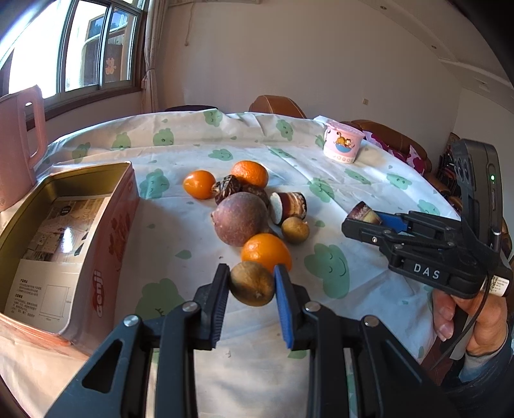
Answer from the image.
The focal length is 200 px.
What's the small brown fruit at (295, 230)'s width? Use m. 0.026 m.
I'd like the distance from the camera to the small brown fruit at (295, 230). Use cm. 17.9 cm.
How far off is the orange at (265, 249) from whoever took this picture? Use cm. 13.8 cm.
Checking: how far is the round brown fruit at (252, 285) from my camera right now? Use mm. 103 mm.
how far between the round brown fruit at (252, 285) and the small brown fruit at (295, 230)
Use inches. 3.5 in.
